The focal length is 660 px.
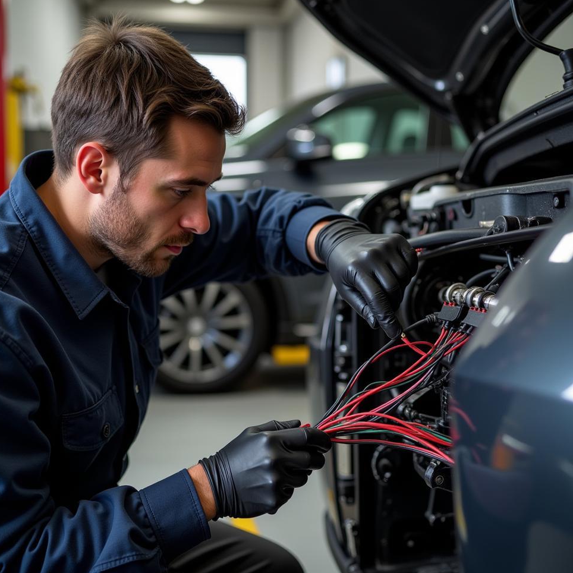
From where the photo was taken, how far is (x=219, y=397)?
11.0 feet

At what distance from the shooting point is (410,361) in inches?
52.1

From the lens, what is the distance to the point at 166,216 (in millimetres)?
1105

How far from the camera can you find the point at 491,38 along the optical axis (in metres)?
1.56

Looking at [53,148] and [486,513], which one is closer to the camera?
[486,513]

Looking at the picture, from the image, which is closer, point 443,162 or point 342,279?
point 342,279

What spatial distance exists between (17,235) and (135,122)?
0.26 meters

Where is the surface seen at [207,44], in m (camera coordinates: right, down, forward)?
(-1.29, -3.97, 10.91)

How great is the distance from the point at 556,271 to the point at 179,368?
9.46 feet

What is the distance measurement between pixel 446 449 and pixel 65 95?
33.1 inches

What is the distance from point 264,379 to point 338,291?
2.68 meters

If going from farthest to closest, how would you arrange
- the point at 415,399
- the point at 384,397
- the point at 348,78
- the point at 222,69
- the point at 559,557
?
the point at 222,69, the point at 348,78, the point at 384,397, the point at 415,399, the point at 559,557

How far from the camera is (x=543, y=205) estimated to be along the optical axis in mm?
967

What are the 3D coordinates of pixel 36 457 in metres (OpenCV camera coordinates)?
(-0.33, 0.23, 0.89)

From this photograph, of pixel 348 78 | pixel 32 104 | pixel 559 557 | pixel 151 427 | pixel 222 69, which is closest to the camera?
pixel 559 557

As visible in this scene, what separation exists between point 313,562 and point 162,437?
1.11 metres

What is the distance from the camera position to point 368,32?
173 centimetres

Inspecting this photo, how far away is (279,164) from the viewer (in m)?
3.33

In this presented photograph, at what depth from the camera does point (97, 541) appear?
87 centimetres

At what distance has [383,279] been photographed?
3.43 feet

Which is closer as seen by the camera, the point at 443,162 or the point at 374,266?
the point at 374,266

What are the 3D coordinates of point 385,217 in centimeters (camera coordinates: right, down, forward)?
(22, -15, 150)

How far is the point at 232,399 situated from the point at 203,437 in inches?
22.6
